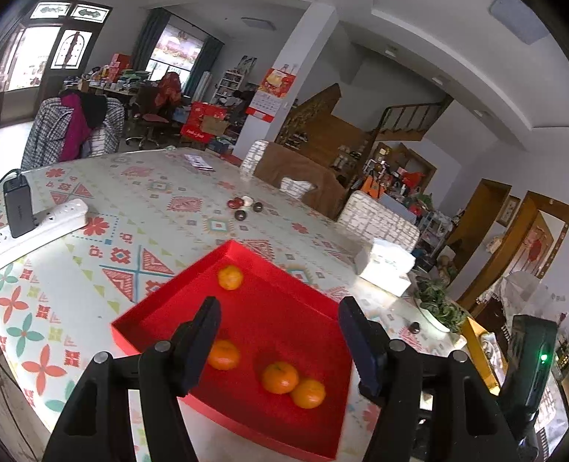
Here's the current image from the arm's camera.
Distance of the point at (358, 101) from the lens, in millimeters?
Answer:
approximately 4027 mm
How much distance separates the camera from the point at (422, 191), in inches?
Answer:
approximately 160.1 in
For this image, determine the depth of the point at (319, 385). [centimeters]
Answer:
approximately 18.7 cm
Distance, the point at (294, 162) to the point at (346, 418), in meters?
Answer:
approximately 0.923 m
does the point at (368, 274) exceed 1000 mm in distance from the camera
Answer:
nope
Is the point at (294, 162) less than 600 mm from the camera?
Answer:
nope
